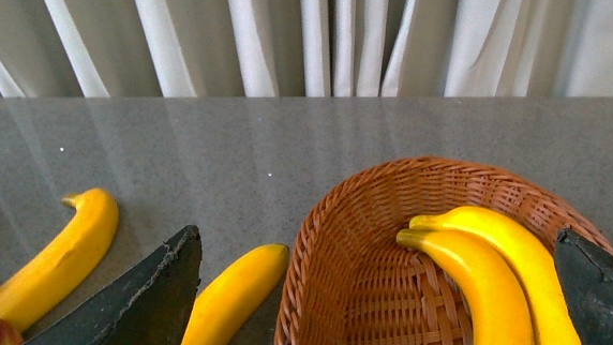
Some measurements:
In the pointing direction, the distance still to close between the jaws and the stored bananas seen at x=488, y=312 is 116 mm.
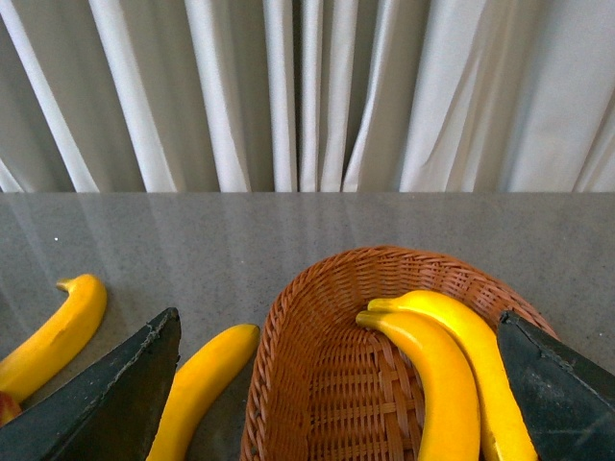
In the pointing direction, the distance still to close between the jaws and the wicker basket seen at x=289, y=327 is 174 mm.
